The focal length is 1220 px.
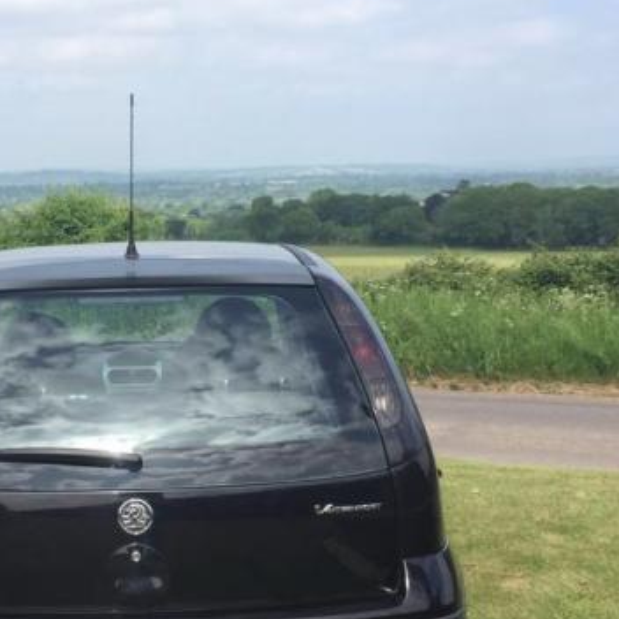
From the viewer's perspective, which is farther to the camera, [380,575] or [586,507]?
[586,507]

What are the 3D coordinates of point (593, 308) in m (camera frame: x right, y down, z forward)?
(3.88, -0.01, 17.43)

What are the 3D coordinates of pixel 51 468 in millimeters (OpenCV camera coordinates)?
(-626, 389, 2919)

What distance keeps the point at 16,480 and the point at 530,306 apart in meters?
15.4

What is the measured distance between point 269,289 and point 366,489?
64cm

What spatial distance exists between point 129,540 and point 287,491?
0.40m

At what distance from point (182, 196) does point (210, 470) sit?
698 inches

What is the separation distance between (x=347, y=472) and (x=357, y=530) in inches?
5.7

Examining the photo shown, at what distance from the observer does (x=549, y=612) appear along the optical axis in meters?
5.10

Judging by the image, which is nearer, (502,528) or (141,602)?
(141,602)

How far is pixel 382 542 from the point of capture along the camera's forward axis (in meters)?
3.07

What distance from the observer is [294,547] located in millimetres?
2988

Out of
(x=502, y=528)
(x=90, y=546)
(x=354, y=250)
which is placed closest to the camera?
(x=90, y=546)

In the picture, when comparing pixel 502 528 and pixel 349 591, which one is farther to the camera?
pixel 502 528

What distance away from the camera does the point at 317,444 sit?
3.07m

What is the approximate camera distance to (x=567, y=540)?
20.7 feet

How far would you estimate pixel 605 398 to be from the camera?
566 inches

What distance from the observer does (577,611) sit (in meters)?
5.14

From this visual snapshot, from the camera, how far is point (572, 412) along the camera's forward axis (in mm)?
13007

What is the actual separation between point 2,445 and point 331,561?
860 millimetres

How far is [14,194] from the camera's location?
30.0 meters

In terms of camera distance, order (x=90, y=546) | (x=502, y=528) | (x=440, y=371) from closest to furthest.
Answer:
1. (x=90, y=546)
2. (x=502, y=528)
3. (x=440, y=371)

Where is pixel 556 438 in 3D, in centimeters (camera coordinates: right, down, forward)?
(215, 114, 1108)
